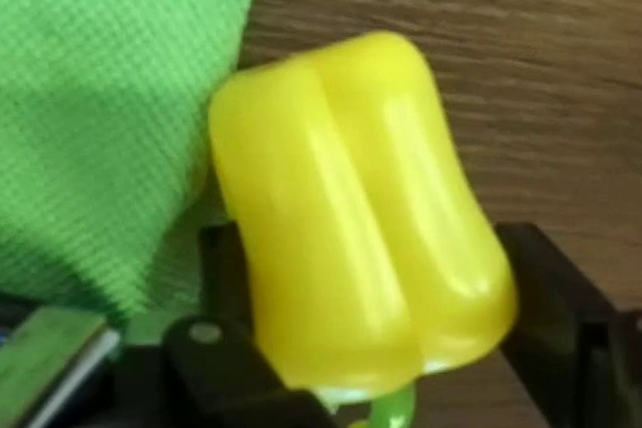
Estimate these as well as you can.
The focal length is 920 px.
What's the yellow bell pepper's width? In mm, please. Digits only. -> 40
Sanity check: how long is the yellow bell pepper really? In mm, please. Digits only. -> 59
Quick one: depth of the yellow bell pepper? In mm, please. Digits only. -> 150
